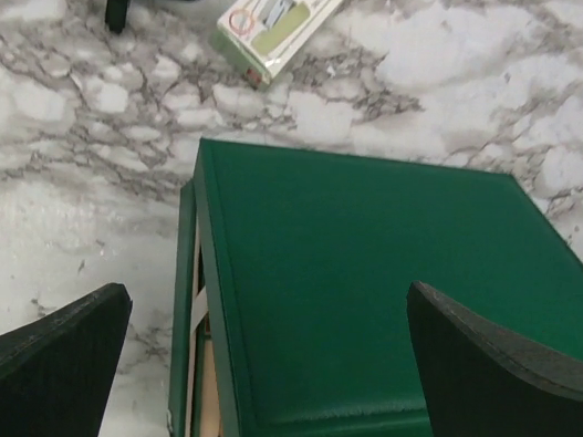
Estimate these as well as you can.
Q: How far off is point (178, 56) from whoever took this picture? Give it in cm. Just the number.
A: 35.0
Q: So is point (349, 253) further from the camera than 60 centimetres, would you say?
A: no
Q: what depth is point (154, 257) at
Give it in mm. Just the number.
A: 335
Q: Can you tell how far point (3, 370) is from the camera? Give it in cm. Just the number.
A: 8.2
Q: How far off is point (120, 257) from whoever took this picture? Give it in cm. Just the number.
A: 32.7
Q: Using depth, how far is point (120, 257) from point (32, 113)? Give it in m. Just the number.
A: 0.110
